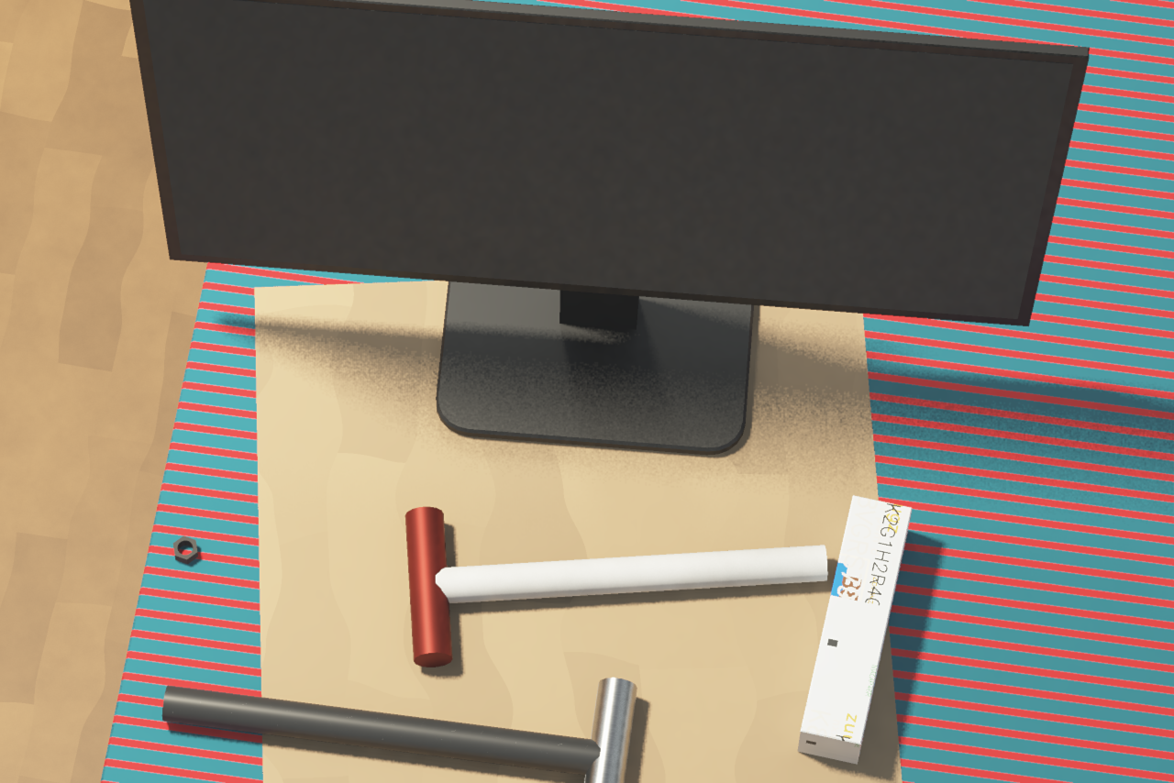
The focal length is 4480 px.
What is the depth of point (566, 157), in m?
2.95
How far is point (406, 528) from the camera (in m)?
3.12
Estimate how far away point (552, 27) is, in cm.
280.4
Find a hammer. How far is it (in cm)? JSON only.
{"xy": [572, 578], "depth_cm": 309.3}
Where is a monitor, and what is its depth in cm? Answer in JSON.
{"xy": [608, 185], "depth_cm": 298.3}
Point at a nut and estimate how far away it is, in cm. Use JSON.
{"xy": [182, 543], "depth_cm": 312.3}
